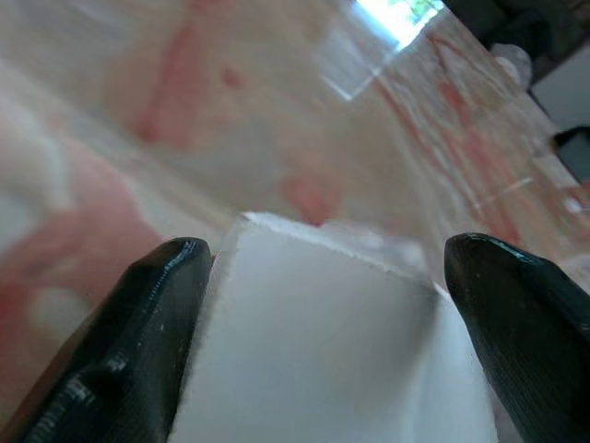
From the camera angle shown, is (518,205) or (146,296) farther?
(518,205)

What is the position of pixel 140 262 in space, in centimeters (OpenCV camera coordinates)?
(-3.4, 0.9, 7.9)

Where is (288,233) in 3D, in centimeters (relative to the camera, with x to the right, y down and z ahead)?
(-0.3, 0.3, 9.5)

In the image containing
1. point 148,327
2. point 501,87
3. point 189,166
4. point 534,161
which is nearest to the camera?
point 148,327

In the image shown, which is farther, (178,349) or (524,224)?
(524,224)

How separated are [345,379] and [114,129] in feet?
0.322

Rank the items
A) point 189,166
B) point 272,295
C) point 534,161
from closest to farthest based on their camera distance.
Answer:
point 272,295 < point 189,166 < point 534,161

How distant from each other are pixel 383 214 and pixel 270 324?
0.109m

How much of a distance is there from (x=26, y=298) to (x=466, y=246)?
9.9 cm

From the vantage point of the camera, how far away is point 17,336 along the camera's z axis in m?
0.073

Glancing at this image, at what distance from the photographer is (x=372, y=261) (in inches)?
3.81

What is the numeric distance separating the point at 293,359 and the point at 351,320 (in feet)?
0.057

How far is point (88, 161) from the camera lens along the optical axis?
10.3 cm

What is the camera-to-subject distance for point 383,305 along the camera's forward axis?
94mm

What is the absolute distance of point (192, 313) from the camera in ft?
0.272

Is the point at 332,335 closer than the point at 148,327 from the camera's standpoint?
No

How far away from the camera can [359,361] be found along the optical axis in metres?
0.087

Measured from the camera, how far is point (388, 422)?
3.40 inches

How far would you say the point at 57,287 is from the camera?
8.0 cm

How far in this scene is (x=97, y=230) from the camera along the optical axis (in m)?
0.093

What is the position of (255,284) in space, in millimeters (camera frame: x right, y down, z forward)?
(-10, 15, 87)

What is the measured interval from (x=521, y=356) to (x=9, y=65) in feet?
0.480

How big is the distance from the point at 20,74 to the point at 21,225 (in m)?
0.050
